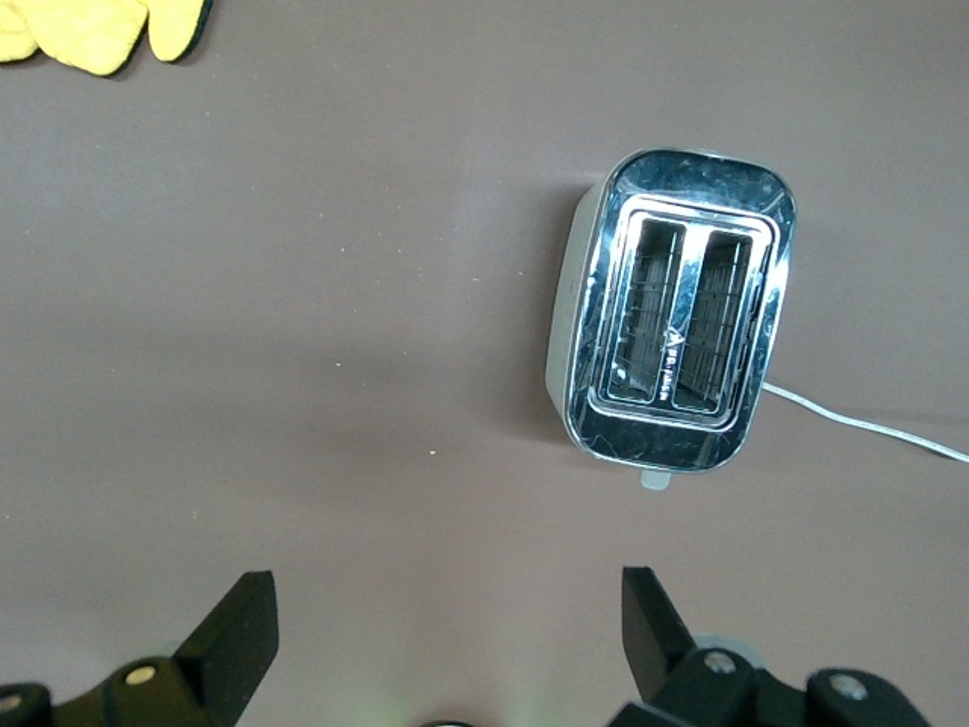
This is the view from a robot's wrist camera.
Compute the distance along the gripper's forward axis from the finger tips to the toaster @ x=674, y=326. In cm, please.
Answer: 29.5 cm
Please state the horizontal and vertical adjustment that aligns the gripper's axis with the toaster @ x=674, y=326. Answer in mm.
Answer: right: 157 mm / up: 56 mm
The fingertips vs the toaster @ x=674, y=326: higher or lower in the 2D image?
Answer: lower
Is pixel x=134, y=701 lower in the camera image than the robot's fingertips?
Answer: yes
